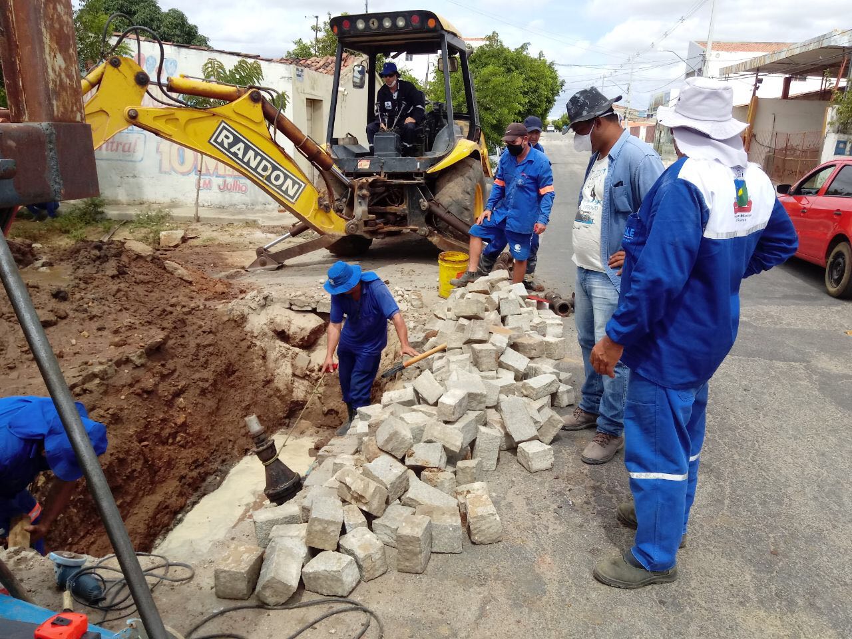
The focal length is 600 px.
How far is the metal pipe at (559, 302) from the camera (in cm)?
674.6
